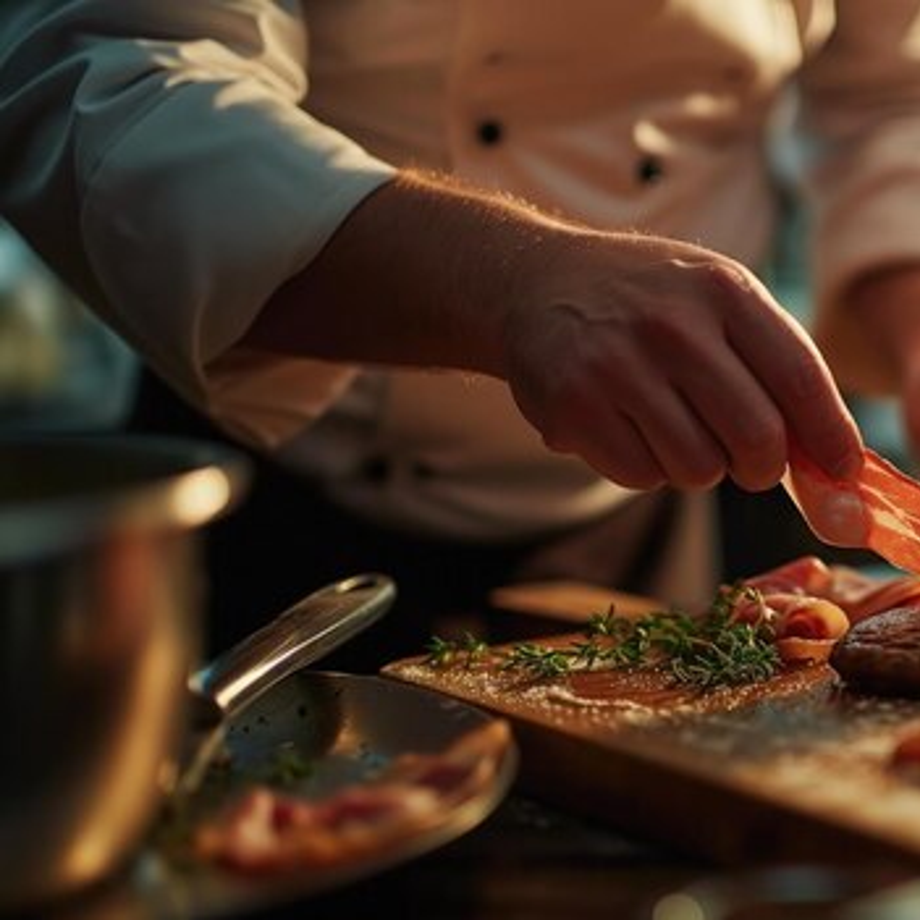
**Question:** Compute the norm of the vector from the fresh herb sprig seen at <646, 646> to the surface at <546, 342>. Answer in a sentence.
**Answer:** They're about 15.5 cm apart.

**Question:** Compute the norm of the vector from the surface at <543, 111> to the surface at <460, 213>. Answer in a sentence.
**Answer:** They're about 31.1 cm apart.

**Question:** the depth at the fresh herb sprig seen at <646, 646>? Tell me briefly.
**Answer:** Approximately 119.2 cm.

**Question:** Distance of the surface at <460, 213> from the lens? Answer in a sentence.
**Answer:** It's about 115.7 cm away.

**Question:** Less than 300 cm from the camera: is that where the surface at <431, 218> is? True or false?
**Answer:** True

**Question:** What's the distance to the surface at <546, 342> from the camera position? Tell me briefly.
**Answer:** About 109.4 cm.

